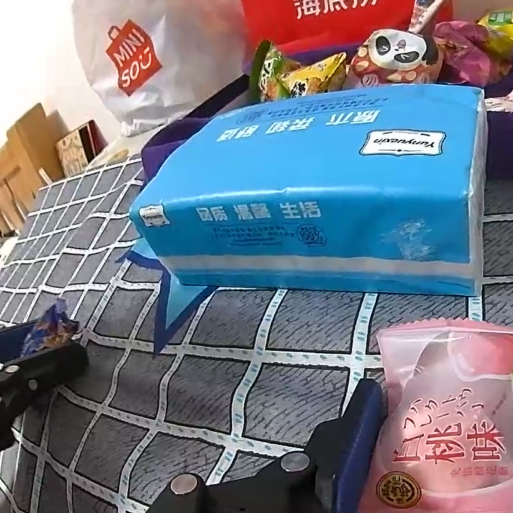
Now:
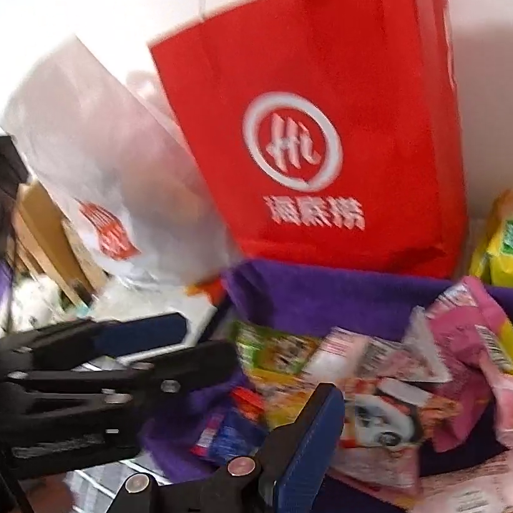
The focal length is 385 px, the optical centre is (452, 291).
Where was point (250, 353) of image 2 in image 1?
[272, 64]
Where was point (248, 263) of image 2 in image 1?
hidden
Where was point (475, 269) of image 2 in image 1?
hidden
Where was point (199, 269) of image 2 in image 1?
[213, 86]
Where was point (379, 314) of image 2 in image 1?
hidden
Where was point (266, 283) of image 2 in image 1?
hidden
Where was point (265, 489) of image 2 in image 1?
on the gripper
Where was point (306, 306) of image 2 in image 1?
hidden
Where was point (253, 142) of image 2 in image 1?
out of view
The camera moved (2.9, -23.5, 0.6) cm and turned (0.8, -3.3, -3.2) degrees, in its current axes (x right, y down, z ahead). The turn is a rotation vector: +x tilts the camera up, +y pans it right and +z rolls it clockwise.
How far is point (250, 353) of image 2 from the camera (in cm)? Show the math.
Match in image 1: (272, 64)
Lens distortion: too large to triangulate
Estimated depth ≈ 25.5 cm
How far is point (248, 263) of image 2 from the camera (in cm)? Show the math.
Match in image 1: hidden, so can't triangulate
Estimated depth ≈ 33.9 cm
